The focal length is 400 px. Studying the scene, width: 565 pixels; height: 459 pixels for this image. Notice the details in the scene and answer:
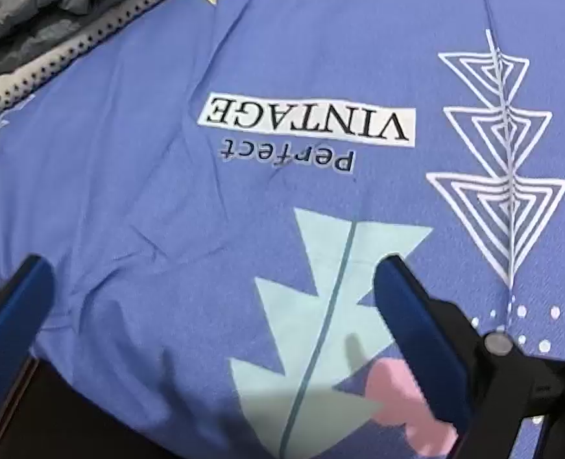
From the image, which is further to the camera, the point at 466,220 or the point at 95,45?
the point at 95,45

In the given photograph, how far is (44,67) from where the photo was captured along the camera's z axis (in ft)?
1.452

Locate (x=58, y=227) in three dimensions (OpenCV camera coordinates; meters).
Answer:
(-0.185, 0.004, 0.297)

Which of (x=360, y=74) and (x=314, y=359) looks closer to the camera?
(x=314, y=359)

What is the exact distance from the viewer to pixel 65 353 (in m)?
0.246

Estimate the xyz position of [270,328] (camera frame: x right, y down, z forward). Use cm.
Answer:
(-0.6, 5.9, 23.3)

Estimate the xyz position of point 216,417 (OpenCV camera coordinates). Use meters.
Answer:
(-0.034, 0.113, 0.216)

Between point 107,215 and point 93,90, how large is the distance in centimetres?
21.2

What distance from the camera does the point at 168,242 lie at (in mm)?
270

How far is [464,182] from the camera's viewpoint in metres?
0.245

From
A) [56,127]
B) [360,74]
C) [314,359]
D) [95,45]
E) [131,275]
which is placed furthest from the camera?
[95,45]

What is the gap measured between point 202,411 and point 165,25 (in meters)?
0.431

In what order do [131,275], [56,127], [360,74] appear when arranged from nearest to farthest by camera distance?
1. [131,275]
2. [360,74]
3. [56,127]

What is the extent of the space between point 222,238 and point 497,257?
17.8 cm

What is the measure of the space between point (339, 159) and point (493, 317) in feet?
0.494

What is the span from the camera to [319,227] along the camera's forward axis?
0.850 ft

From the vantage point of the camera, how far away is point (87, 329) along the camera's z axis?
24.9 cm

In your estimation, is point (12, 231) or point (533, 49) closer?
point (533, 49)

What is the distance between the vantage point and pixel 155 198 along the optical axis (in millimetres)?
289

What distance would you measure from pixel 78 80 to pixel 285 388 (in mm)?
438

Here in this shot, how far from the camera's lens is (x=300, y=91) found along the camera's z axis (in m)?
0.316

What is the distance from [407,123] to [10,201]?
15.10 inches

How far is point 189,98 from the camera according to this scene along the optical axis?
33.4cm
